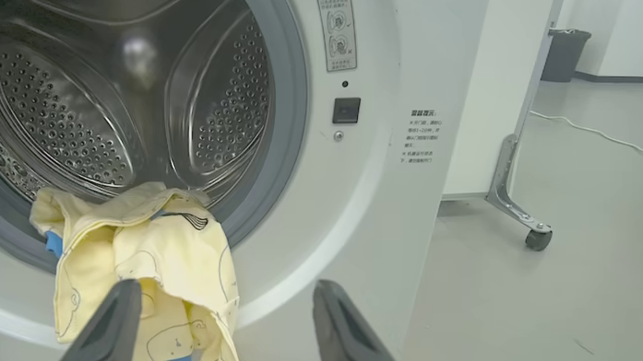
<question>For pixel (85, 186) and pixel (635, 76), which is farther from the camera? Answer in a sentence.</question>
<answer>For pixel (85, 186) versus pixel (635, 76), the deeper object is pixel (635, 76).</answer>
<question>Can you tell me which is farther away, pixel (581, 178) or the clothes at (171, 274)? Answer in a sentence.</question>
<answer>Out of pixel (581, 178) and the clothes at (171, 274), the one further from the camera is pixel (581, 178).</answer>
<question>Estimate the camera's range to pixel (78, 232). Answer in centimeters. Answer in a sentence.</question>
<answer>The z-distance from the camera to pixel (78, 232) is 38.5 cm.</answer>
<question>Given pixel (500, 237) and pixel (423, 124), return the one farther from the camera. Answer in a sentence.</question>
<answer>Between pixel (500, 237) and pixel (423, 124), the more distant from the lens is pixel (500, 237).</answer>
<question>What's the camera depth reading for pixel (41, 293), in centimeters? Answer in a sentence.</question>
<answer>The z-distance from the camera to pixel (41, 293) is 40.9 cm.</answer>
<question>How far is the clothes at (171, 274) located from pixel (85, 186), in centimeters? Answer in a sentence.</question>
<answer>The 3D distance between the clothes at (171, 274) and pixel (85, 186) comes to 19.0 cm.</answer>
